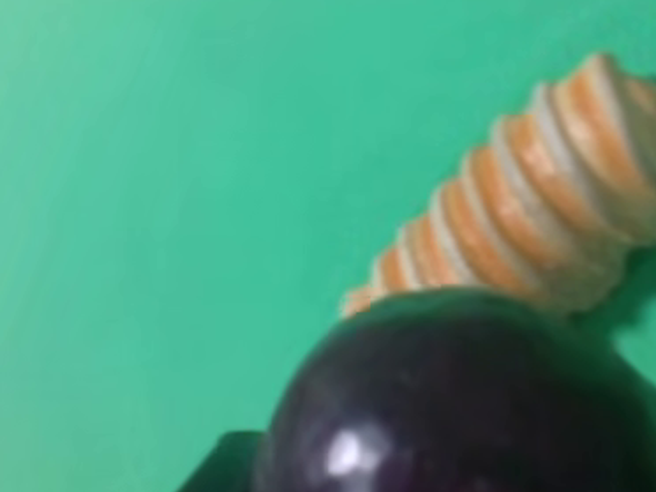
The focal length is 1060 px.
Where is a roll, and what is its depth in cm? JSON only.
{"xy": [536, 201], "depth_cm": 30.4}
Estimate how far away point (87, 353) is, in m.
0.535
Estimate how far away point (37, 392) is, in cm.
56.3
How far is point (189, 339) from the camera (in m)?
0.477
